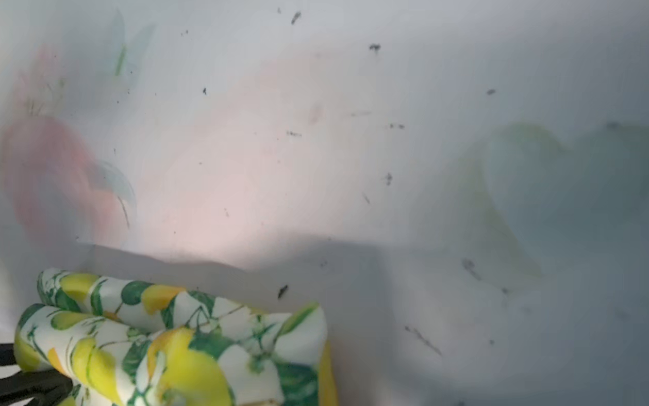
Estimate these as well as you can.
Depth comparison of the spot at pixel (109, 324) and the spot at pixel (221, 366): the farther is the spot at pixel (109, 324).
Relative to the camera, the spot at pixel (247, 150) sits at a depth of 0.13m.
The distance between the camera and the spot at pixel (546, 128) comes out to 0.10m.
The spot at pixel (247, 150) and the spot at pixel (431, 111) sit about 0.06m from each other.
